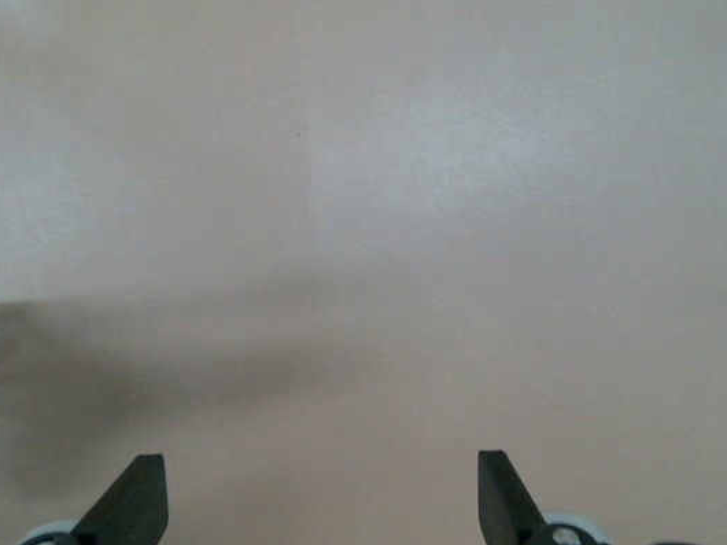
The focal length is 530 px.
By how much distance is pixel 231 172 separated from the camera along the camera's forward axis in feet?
1.92

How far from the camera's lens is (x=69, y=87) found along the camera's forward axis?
0.57 m

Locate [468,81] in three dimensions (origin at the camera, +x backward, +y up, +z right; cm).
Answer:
(-56.8, 20.6, 11.3)

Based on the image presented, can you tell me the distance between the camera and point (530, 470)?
24.53 inches

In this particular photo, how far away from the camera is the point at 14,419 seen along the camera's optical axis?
2.061 ft

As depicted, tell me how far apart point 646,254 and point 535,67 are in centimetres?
23.9

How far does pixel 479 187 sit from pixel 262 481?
0.42m

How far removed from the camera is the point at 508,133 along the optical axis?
0.57 meters

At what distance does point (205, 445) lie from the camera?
62.7 cm

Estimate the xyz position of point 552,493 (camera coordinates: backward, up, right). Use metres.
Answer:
(-0.626, -0.259, 0.222)

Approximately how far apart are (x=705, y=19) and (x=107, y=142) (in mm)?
658

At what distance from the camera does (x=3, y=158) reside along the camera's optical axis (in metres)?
0.59

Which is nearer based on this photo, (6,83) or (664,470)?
(6,83)

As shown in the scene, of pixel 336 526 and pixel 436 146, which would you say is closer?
pixel 436 146

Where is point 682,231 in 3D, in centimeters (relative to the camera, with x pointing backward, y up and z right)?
(-58.4, 4.6, 35.2)

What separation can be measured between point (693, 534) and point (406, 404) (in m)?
0.37

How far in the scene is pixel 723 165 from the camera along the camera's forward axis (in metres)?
0.57

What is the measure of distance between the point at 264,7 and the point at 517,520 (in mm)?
578

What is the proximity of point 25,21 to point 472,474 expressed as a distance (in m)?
0.71

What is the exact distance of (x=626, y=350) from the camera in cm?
60.3
